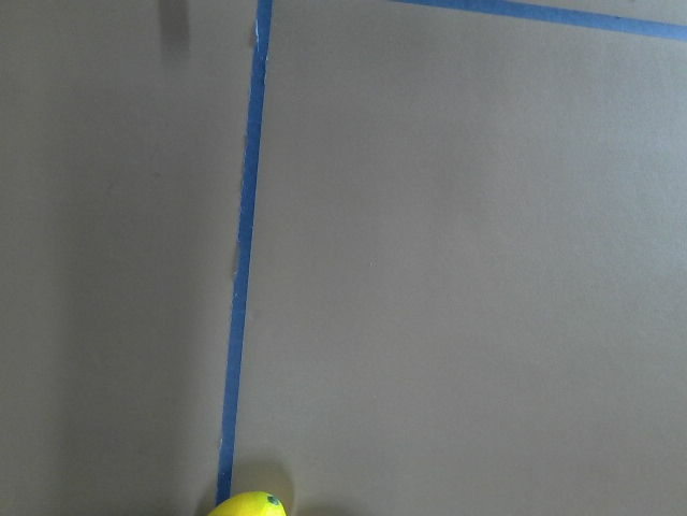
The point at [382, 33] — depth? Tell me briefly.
It's about 338 mm away.

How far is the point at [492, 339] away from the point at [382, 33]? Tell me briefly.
Roughly 227 mm in a straight line.

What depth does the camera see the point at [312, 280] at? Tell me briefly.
347 mm or so.

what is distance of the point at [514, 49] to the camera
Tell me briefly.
About 345 mm from the camera.

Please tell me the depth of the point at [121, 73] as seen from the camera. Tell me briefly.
I'd estimate 329 mm.

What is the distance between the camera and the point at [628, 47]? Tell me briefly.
Approximately 350 mm.

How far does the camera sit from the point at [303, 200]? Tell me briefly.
The depth is 342 mm.

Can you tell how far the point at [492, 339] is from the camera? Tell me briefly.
Depth: 358 mm.

